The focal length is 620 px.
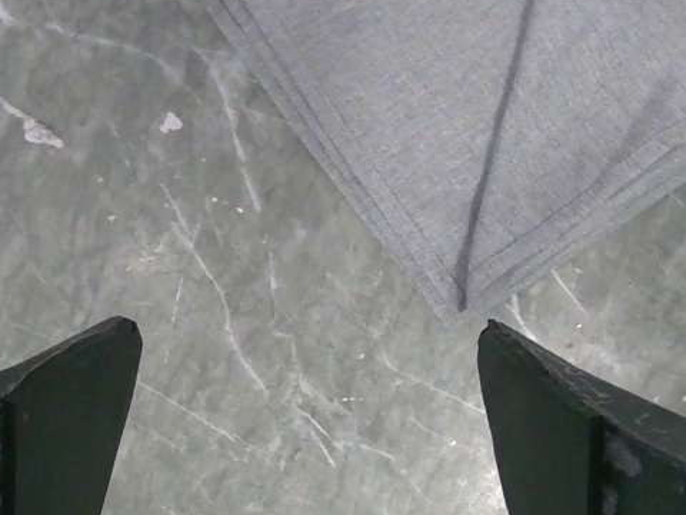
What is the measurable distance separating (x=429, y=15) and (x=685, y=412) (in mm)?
251

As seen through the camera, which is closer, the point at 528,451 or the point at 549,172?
the point at 528,451

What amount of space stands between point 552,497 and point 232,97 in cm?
28.5

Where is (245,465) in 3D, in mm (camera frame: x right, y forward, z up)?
(-57, 356, -120)

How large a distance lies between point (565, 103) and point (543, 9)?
49mm

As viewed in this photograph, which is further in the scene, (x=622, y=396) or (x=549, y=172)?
(x=549, y=172)

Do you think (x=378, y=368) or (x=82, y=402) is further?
(x=378, y=368)

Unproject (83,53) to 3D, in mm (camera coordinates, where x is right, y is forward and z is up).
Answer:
(-146, 342, 114)

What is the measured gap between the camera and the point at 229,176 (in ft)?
1.12

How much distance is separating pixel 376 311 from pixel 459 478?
0.10m

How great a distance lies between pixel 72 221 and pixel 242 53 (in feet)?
0.45

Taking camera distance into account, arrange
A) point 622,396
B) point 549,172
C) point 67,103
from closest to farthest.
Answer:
1. point 622,396
2. point 549,172
3. point 67,103

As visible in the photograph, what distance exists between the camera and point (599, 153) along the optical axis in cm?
31.8

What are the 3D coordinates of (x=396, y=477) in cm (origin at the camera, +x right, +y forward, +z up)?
(3.0, 34.9, -12.4)

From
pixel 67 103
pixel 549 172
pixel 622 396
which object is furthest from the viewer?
pixel 67 103

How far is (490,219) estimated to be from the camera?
32.7 cm

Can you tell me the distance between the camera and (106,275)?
0.35 metres

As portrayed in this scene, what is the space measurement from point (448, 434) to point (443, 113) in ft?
0.57

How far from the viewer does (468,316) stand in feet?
1.09

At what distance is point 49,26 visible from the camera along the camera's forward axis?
0.34 meters

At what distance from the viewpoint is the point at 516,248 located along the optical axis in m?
0.33

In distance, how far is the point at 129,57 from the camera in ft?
1.12

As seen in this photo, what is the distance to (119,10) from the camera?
33.8 centimetres
